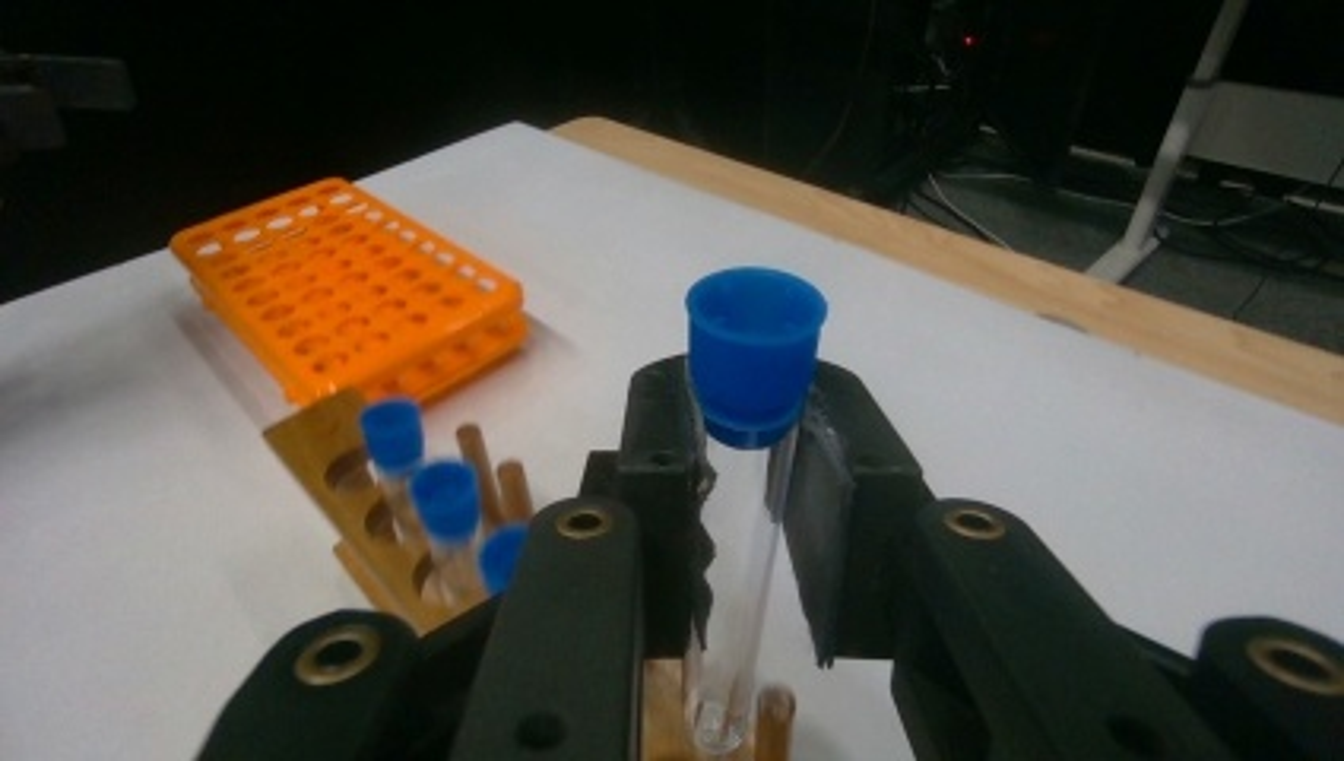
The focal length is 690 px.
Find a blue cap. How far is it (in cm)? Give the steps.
Pixel: (759, 309)
Edges: (756, 267), (756, 445)
Size in pixels = 445 − 267 = 178 px
Actual size ≈ 1.9 cm
Distance = focal length × actual size ÷ size in pixels = 690 × 1.9 ÷ 178 = 7.4 cm
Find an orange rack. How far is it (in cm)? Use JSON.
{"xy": [366, 309], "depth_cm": 37.6}
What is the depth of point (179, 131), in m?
0.915
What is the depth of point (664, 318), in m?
0.434
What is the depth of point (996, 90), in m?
1.947
